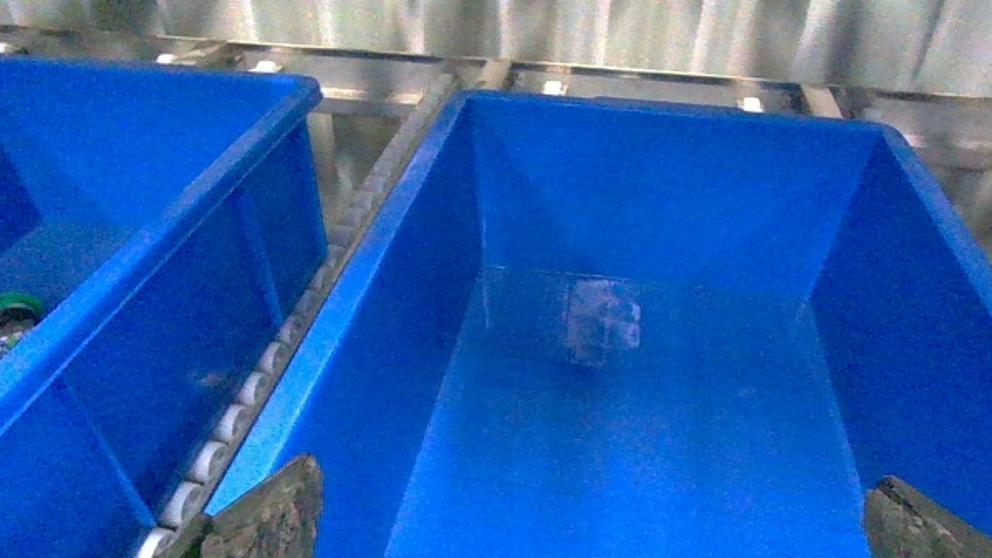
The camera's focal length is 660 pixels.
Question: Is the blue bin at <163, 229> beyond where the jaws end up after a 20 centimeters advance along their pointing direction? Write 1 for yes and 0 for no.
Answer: 1

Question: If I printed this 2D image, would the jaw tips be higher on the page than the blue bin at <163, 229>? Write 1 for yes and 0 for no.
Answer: 0

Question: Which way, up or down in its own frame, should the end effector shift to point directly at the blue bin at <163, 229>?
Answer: down

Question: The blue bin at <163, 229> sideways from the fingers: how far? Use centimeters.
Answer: left by 21.8

